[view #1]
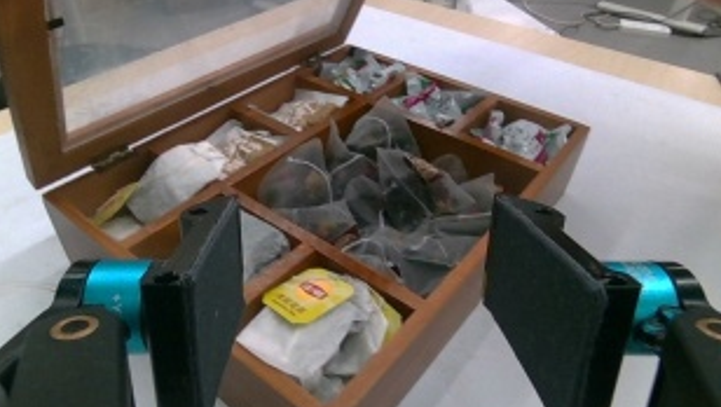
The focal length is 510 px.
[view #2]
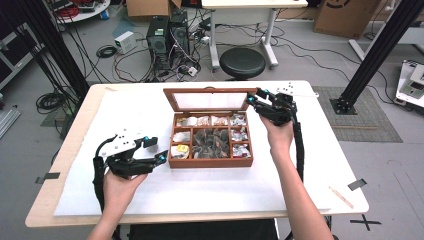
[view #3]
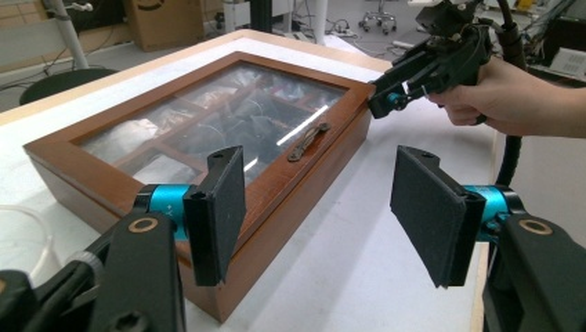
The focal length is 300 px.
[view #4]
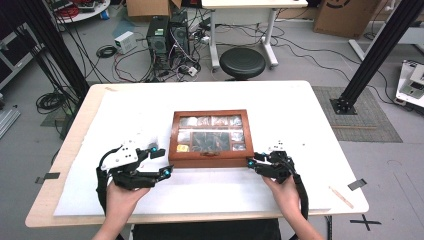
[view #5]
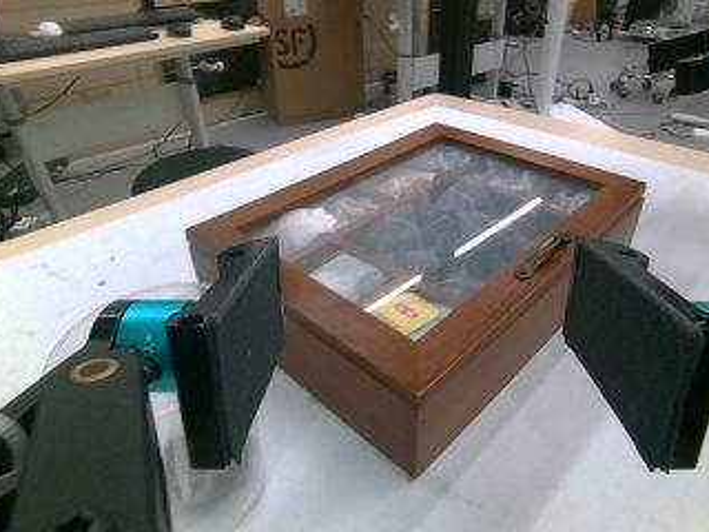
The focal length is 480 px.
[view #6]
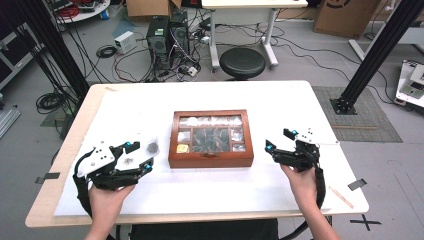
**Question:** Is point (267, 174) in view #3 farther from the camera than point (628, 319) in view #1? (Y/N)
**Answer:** Y

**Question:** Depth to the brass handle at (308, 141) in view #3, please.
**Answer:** About 9.7 in

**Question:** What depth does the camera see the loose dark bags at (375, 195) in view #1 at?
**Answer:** About 11.5 in

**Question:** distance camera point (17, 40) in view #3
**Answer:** About 55.5 in

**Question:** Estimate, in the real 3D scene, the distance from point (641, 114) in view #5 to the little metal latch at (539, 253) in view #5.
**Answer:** About 118.8 in

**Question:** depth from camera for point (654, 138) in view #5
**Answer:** About 93.7 in

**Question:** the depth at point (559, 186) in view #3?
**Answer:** About 55.5 in

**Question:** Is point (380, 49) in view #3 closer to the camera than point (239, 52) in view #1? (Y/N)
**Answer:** N

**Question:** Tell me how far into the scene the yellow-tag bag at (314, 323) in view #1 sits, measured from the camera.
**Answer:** About 7.7 in

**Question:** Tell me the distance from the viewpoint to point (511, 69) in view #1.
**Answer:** About 20.5 in

